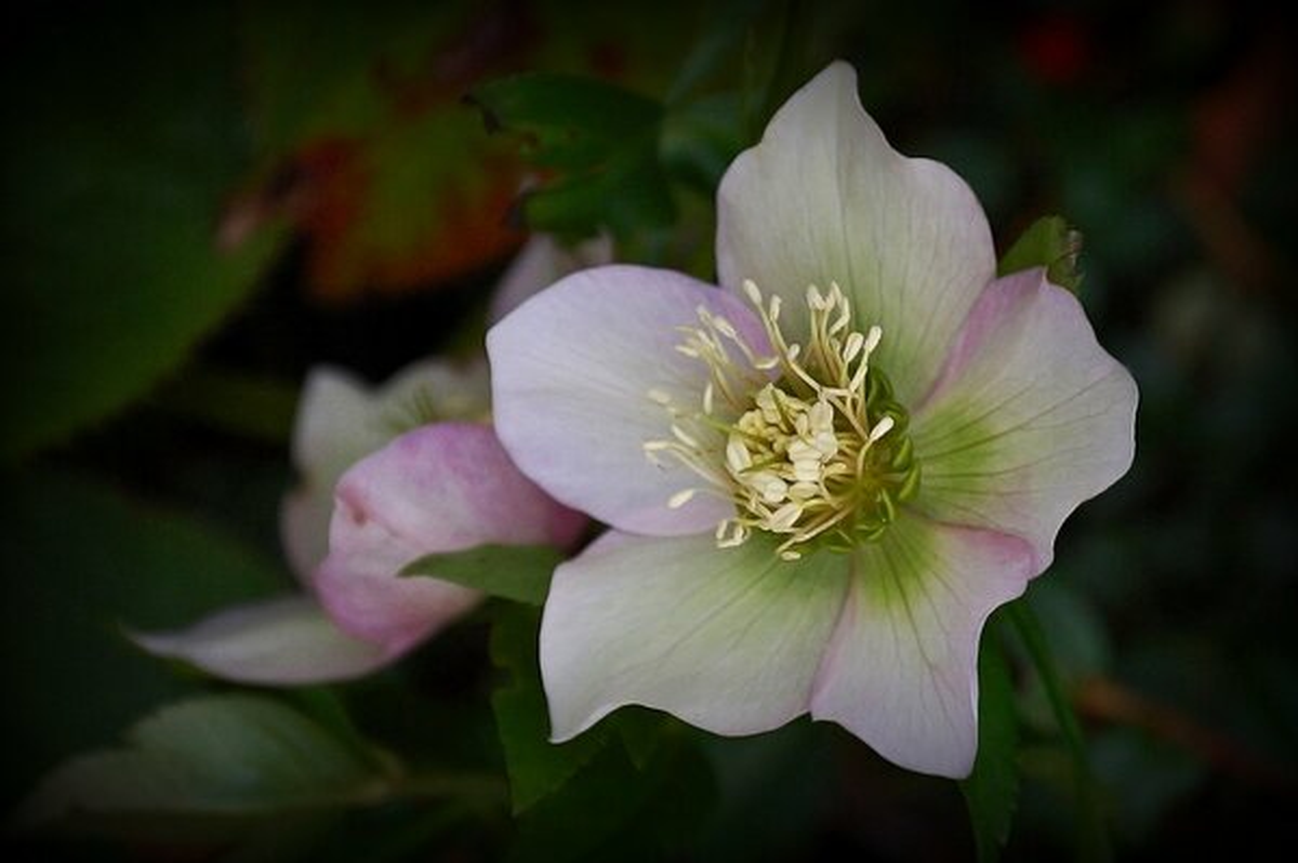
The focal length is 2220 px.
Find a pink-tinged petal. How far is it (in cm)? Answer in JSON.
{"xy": [855, 228], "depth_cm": 19.9}
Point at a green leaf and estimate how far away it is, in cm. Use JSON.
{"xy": [210, 768], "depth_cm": 22.3}
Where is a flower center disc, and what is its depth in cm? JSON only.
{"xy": [795, 429], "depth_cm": 20.8}
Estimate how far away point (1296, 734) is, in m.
0.284
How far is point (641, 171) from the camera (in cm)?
21.6
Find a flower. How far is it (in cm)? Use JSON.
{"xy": [805, 446], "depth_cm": 20.4}
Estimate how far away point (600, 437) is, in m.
0.205
